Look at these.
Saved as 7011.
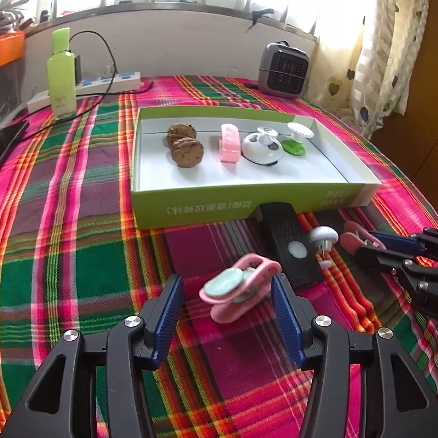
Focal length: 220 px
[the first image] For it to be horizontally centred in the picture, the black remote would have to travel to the left.
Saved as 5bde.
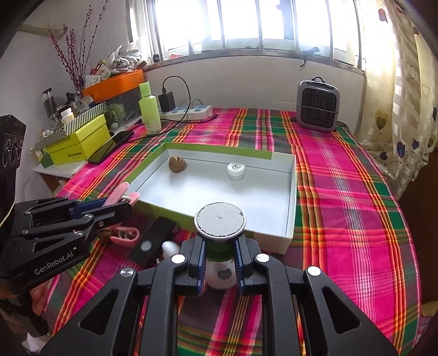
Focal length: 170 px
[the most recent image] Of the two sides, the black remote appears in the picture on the left.
